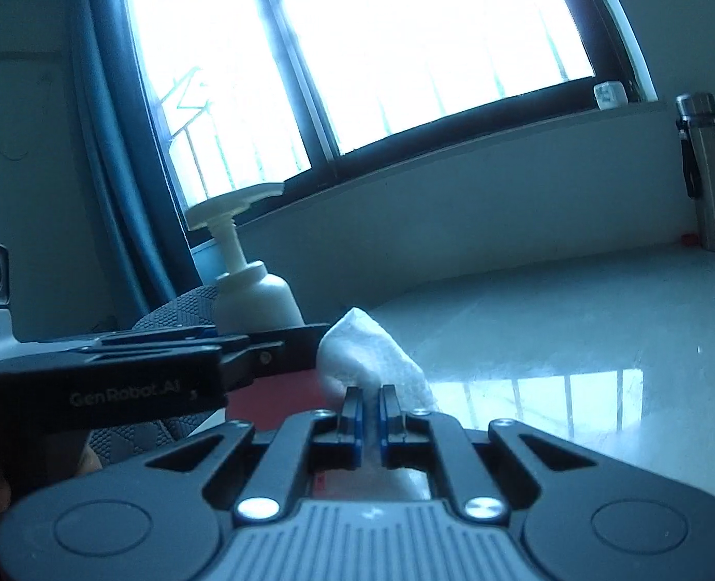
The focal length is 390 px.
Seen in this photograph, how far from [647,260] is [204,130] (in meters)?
1.31

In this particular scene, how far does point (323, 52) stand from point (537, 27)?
568 millimetres

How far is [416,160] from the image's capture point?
765mm

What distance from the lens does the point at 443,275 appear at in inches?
32.51

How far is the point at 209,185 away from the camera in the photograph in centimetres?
124.1

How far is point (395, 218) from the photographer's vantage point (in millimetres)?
839

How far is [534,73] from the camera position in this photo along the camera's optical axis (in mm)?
695

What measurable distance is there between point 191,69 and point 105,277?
2.520 feet

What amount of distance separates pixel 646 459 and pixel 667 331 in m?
0.19

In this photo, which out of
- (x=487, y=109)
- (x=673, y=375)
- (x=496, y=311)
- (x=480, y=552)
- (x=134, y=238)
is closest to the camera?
(x=480, y=552)

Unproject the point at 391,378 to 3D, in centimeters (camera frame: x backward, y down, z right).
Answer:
(-13.5, 3.1, 1.2)

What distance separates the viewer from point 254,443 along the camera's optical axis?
84mm

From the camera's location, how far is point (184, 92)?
1154mm

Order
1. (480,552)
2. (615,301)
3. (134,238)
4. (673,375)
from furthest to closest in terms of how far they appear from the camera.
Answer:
(134,238) → (615,301) → (673,375) → (480,552)

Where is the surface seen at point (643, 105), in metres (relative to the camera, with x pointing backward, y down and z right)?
(-0.466, -0.324, 0.474)

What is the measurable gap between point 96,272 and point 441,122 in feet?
3.86

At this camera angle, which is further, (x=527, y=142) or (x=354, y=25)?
(x=354, y=25)

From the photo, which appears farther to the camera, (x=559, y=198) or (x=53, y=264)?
(x=53, y=264)

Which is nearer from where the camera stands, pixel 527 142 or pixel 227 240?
pixel 227 240

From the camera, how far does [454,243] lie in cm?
79.1

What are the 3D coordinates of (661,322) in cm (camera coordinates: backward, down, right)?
(-33.5, 3.2, 34.0)

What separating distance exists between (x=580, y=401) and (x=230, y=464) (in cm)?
31.7

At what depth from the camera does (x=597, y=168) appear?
1.907 ft
